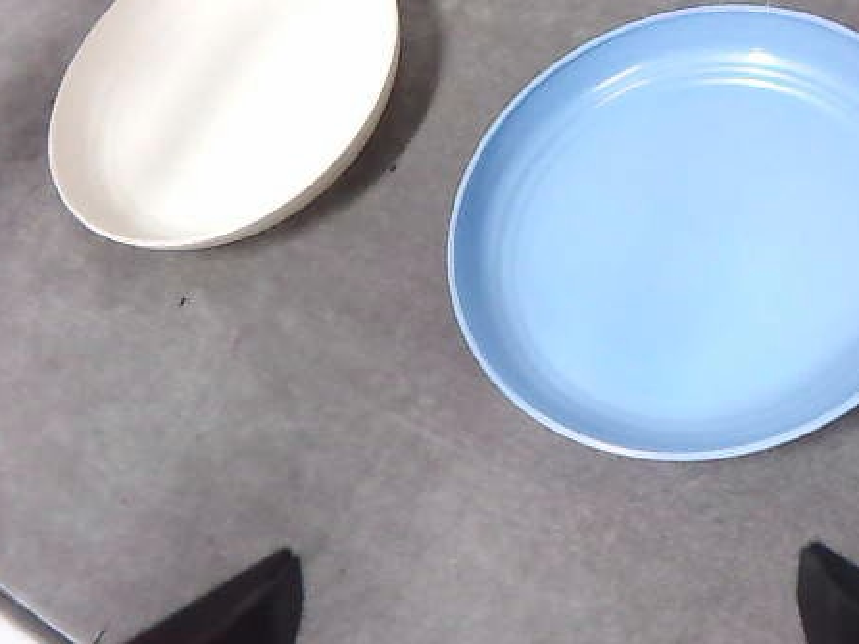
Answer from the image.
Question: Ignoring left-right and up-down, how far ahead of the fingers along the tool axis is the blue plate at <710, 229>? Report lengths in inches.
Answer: 9.8 inches.

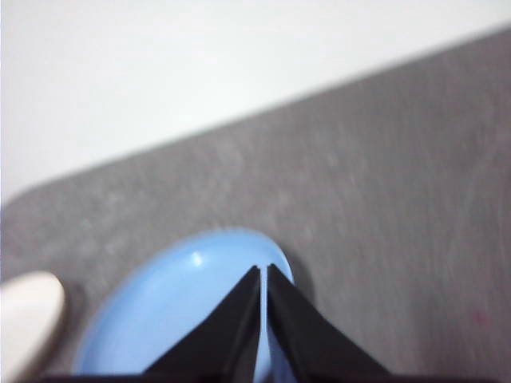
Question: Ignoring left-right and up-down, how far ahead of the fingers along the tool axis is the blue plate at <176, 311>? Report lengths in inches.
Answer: 6.8 inches.

